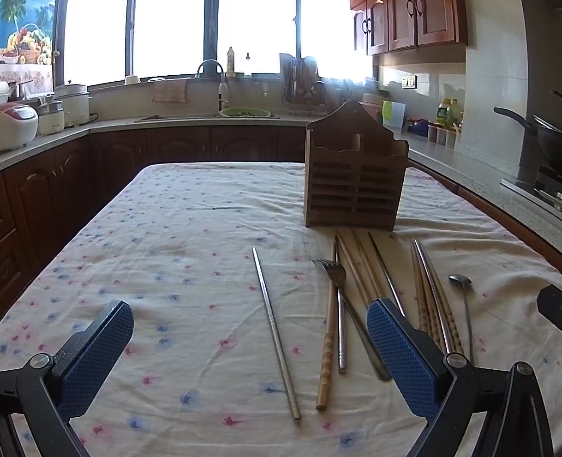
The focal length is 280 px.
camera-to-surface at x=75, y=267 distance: 0.3 metres
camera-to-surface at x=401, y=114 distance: 1.3 metres
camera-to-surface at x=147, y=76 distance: 1.8 metres
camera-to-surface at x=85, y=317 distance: 0.2 metres
